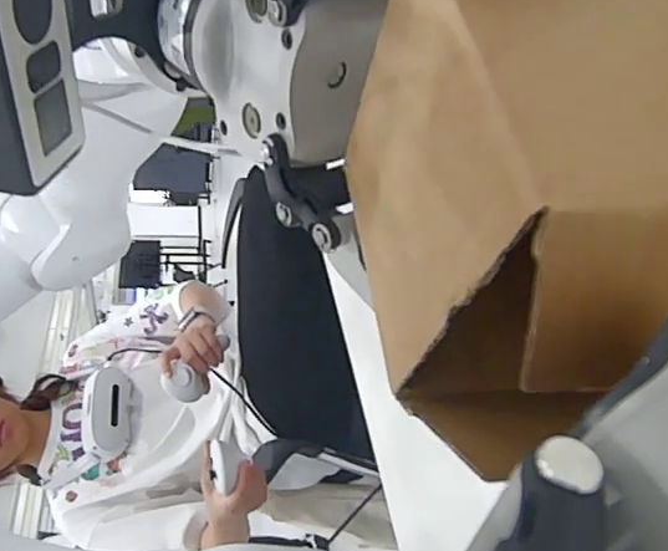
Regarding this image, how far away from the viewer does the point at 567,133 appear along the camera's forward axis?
102 mm

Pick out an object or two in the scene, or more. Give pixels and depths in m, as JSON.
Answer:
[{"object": "brown cardboard carton", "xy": [602, 91], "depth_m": 0.108}]

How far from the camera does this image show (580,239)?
0.10 metres

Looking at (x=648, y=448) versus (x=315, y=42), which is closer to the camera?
(x=648, y=448)

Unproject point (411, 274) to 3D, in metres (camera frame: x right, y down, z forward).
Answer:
(0.016, -0.001, 0.135)

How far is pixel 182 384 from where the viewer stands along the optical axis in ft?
3.09

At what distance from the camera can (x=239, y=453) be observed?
0.93 metres

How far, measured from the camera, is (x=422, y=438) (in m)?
0.36

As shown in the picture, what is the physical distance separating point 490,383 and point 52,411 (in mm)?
1040

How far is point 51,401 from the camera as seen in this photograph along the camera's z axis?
1015 millimetres

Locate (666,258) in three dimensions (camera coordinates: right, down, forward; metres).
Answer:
(0.053, -0.003, 0.100)

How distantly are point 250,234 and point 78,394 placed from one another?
0.49 metres

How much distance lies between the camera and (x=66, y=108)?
174 millimetres

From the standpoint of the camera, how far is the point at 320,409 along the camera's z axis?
2.806ft

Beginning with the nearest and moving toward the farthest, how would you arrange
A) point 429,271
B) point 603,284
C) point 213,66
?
point 603,284 → point 429,271 → point 213,66

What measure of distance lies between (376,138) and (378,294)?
4.0cm

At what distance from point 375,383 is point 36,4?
0.35m

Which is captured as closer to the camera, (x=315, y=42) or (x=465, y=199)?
(x=465, y=199)
